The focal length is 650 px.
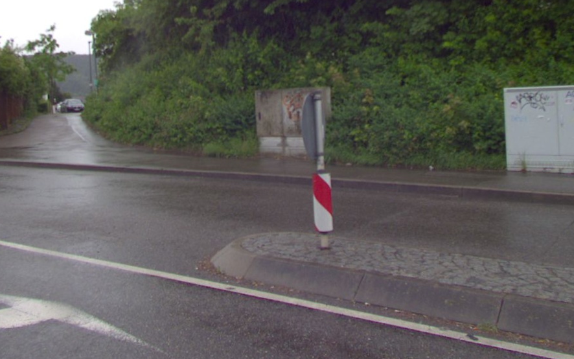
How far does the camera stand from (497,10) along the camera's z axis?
1531cm

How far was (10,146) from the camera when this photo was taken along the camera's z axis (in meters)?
20.7

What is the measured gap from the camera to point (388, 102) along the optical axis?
14434 mm

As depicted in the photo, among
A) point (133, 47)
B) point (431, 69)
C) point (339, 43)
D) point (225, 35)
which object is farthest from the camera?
point (133, 47)

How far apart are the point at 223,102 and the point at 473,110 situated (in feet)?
20.3

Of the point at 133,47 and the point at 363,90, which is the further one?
the point at 133,47

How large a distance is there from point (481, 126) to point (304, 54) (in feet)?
20.1

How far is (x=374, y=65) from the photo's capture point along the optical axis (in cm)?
1559

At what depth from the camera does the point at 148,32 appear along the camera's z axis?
2578cm

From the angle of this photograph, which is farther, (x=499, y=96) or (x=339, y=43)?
(x=339, y=43)

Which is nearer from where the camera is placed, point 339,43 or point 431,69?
point 431,69

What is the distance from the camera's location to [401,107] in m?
14.5

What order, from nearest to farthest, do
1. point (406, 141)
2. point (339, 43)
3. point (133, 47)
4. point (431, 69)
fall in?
point (406, 141), point (431, 69), point (339, 43), point (133, 47)

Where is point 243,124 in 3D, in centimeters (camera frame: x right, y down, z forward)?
(-110, -134, 1601)

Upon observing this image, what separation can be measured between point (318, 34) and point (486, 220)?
633cm

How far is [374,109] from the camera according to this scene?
566 inches

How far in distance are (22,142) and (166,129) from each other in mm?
7582

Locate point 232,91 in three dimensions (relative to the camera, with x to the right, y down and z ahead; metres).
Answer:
(-1.46, -2.32, 17.29)

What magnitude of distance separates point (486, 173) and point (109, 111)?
13.4m

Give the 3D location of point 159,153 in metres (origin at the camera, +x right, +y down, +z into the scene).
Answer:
(-3.48, -0.69, 17.36)

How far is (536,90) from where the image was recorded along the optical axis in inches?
482

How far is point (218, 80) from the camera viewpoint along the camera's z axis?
18346mm

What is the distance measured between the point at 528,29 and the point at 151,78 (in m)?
11.0
